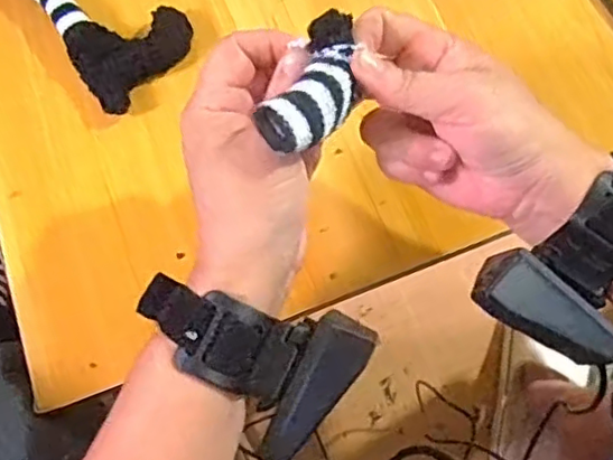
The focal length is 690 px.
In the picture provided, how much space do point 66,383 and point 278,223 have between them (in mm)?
158

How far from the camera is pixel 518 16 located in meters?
0.430

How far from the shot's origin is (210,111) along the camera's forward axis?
1.003ft

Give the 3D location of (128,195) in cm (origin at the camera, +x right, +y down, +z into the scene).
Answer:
(-10.4, -2.1, 40.7)

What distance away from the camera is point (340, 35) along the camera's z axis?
299mm

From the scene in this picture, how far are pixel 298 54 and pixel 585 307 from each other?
0.177 m

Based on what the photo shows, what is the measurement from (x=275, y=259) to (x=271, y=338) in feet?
0.120

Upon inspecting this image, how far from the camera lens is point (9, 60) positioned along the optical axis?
1.437ft

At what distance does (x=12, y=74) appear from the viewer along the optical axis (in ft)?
1.424

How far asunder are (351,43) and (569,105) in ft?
0.587

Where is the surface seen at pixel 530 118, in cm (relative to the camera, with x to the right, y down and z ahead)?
(10.1, -5.0, 30.1)

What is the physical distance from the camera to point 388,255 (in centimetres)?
39.2

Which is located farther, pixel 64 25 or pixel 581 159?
pixel 64 25

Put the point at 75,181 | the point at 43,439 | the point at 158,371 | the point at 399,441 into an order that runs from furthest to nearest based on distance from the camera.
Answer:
1. the point at 399,441
2. the point at 75,181
3. the point at 43,439
4. the point at 158,371

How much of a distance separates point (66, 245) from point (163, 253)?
54mm

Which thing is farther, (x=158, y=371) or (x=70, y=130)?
(x=70, y=130)

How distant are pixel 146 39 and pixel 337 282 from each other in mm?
190

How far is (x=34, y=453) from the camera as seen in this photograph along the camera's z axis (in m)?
0.353

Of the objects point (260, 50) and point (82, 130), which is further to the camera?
point (82, 130)

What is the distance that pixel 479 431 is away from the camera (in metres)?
0.819

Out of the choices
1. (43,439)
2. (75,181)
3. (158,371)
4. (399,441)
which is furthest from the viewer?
(399,441)

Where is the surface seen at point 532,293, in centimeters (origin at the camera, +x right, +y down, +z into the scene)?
(10.5, 2.9, 31.5)

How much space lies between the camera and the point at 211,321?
28.9 centimetres
